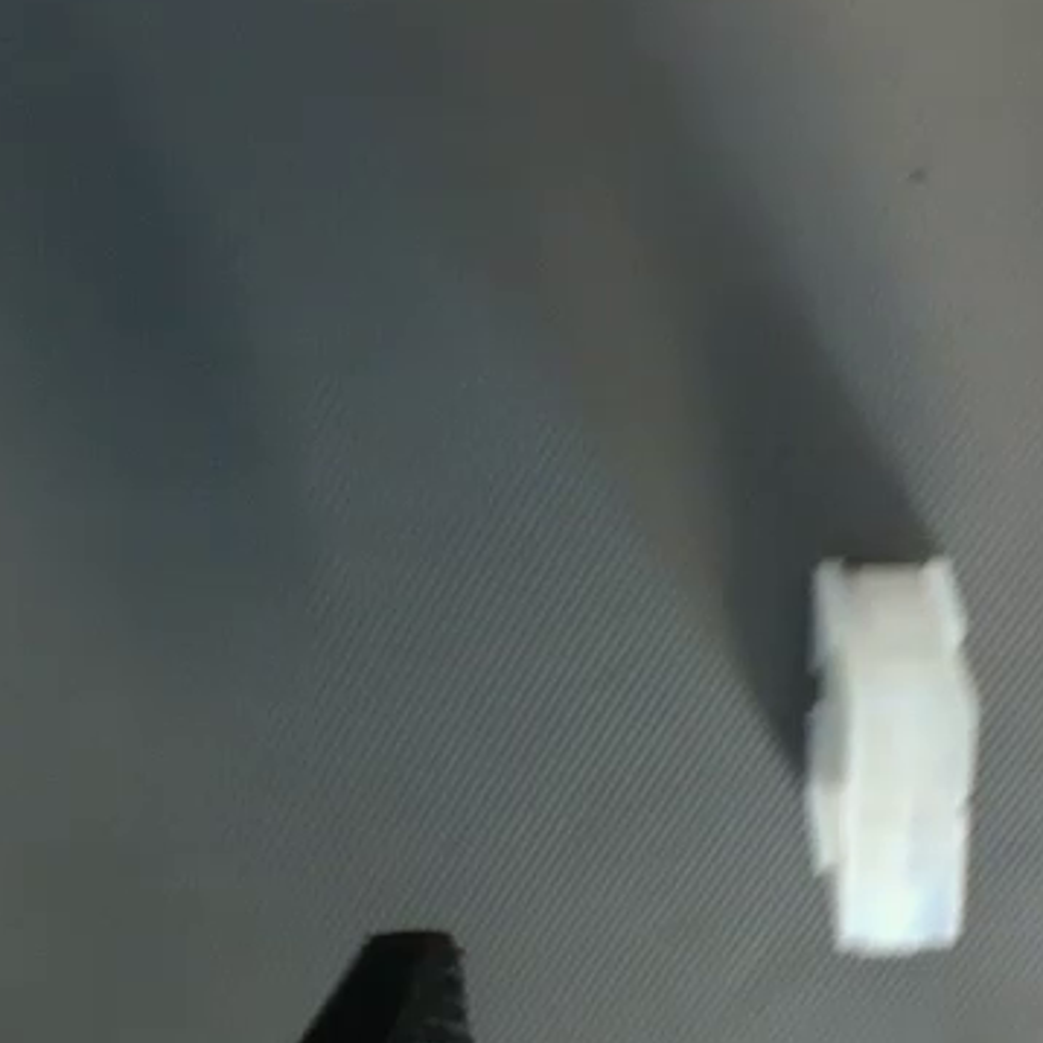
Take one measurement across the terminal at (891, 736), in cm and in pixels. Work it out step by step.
Actual size ~ 3.3 cm
Opposite edges: (891, 563), (891, 957)
Size in the image = 957 - 563 = 394 px
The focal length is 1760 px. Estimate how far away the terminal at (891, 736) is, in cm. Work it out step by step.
Depth = focal length * actual size / size in the image = 1760 * 3.3 / 394 = 14.7 cm
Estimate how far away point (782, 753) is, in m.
0.165
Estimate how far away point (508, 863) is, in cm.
16.9
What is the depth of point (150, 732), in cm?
16.1
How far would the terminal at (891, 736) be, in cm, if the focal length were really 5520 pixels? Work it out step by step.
Depth = focal length * actual size / size in the image = 5520 * 3.3 / 394 = 46.2 cm
